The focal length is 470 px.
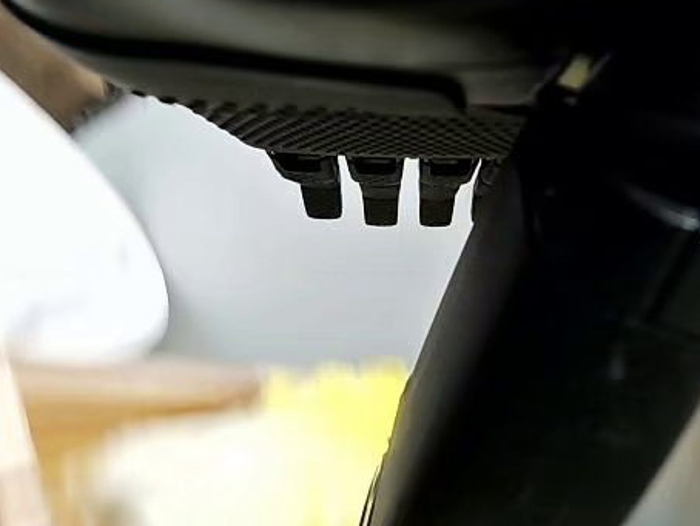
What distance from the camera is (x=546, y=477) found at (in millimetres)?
54

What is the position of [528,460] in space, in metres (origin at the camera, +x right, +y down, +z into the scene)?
(0.021, 0.024, 0.053)

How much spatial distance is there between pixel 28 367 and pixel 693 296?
21.3 centimetres

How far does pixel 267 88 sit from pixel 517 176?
0.035 m

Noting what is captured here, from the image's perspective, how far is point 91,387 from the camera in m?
0.200

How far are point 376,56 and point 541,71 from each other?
0.018 meters

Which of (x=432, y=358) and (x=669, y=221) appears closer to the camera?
(x=669, y=221)

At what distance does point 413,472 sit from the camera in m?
0.064

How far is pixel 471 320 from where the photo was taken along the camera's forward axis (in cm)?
5.7

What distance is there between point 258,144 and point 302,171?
0.038m

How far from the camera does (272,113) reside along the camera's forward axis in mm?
75

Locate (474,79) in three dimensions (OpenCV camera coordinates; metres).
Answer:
(0.015, -0.021, 0.054)

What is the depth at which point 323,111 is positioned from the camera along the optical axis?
7.1cm

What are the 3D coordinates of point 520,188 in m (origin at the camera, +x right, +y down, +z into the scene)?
(0.020, -0.009, 0.052)

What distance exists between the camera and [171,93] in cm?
7.0

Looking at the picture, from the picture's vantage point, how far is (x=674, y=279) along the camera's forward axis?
43mm

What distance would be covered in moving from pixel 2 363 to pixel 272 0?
7.41 inches

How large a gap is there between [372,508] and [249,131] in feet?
0.226

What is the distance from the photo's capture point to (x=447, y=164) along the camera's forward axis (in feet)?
0.395
